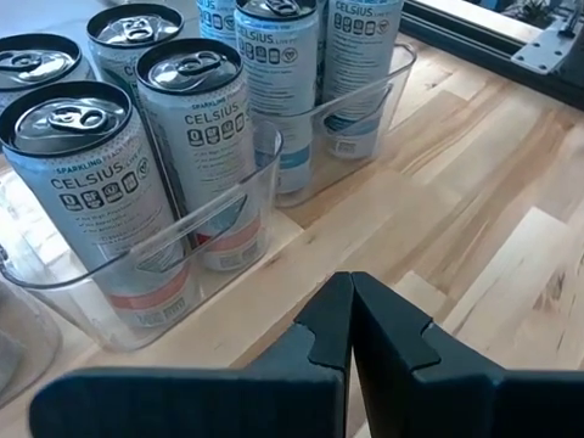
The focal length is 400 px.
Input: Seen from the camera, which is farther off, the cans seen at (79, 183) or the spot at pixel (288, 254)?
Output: spot at pixel (288, 254)
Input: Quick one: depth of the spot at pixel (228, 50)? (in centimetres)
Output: 22.5
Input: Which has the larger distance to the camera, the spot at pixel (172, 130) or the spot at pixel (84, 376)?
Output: spot at pixel (172, 130)
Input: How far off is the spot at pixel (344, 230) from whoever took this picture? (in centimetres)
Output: 34.1
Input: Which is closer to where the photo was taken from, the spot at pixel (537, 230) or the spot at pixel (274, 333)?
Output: spot at pixel (274, 333)
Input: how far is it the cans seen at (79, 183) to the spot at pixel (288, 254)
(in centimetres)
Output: 17.1
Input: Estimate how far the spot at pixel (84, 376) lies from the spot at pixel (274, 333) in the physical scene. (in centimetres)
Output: 25.4
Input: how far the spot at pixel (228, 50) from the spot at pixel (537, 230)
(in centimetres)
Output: 30.0
